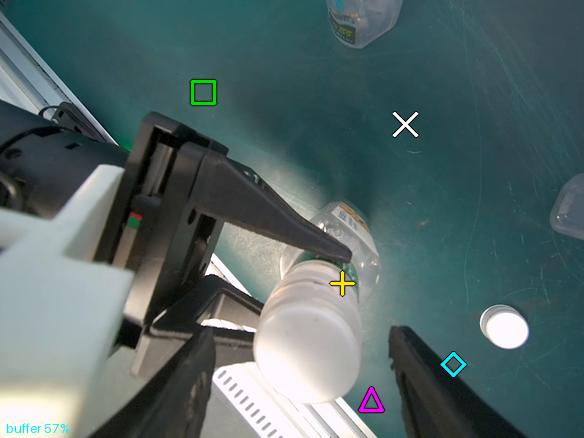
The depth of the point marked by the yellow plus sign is 10.6 centimeters.
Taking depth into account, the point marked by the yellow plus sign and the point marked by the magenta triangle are 28.9 centimeters apart.
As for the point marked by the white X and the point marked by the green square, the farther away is the point marked by the green square.
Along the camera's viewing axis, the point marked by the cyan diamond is 28.7 centimeters out.
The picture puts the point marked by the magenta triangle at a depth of 31.5 centimeters.
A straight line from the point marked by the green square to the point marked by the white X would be 24.3 centimeters long.
